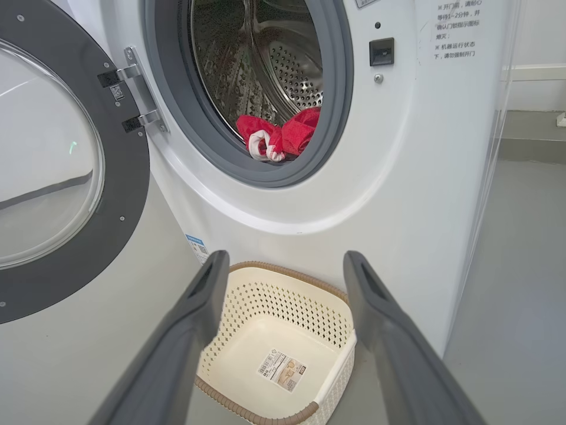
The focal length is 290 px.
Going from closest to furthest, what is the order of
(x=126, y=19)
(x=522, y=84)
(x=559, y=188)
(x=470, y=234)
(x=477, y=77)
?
(x=477, y=77) → (x=470, y=234) → (x=126, y=19) → (x=559, y=188) → (x=522, y=84)

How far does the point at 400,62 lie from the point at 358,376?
0.475 m

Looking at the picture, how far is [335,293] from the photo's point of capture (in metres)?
0.476

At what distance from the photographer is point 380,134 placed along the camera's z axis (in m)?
0.323

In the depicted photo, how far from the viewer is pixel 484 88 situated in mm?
237

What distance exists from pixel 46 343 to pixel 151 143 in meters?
0.628

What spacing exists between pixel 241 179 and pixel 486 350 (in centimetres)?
51.9

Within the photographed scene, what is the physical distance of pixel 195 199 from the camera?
0.597 m

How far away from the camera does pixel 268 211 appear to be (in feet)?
1.677

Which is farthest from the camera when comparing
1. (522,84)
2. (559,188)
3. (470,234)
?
(522,84)

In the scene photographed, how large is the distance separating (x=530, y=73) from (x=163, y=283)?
1.313 meters

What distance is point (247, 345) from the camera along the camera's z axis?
22.94 inches

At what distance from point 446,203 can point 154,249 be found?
3.023 ft

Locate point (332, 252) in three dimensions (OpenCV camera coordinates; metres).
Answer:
(0.074, 0.062, 0.447)

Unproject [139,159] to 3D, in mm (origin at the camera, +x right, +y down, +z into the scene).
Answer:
(-264, -97, 528)

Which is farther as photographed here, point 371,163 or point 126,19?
point 126,19

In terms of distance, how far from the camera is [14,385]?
615 mm

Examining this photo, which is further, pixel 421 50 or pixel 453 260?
pixel 453 260

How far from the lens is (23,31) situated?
378 millimetres

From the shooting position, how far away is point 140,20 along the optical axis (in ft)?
1.430

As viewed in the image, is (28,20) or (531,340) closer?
(28,20)

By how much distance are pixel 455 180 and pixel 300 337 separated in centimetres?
42.5

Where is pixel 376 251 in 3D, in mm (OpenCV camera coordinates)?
(126, 53, 395)
